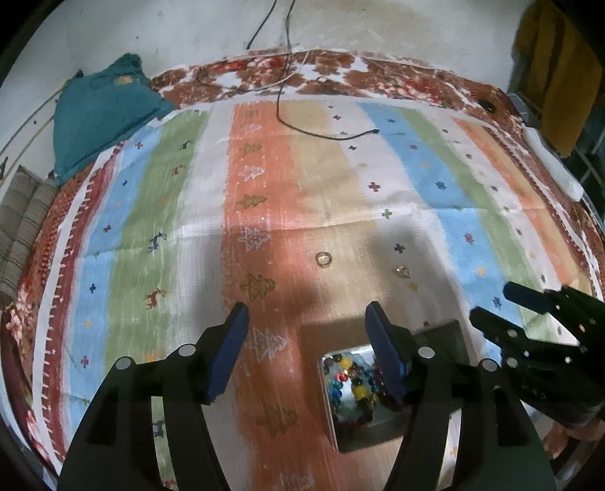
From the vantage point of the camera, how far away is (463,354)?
6.69 inches

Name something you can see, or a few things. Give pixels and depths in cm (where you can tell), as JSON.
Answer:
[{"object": "multicoloured bead bracelet", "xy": [353, 386]}, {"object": "white power strip", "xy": [552, 162]}, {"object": "black cable", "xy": [341, 139]}, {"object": "metal tin", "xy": [342, 439], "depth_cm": 17.1}, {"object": "striped cloth", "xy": [264, 211], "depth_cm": 31.7}, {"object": "teal cloth", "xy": [98, 110]}]

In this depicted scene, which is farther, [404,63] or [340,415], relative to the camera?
[404,63]

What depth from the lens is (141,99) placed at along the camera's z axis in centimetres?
43.9

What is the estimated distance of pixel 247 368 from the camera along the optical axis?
20.7 centimetres

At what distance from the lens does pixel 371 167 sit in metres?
0.38

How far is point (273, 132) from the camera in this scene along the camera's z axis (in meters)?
0.42

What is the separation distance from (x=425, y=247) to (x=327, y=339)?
0.19 metres

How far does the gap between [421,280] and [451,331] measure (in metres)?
0.10

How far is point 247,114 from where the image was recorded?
17.92 inches

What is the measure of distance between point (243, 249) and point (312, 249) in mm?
86

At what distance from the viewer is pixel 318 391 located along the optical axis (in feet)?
0.67

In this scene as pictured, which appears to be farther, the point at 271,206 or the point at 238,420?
the point at 271,206

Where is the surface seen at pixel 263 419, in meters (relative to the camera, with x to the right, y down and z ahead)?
(-0.042, 0.165, 0.180)

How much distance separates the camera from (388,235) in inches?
12.15

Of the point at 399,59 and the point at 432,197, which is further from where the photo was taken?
the point at 399,59

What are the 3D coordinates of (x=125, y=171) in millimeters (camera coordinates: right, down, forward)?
(-385, -165, 363)

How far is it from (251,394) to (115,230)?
13.02 inches
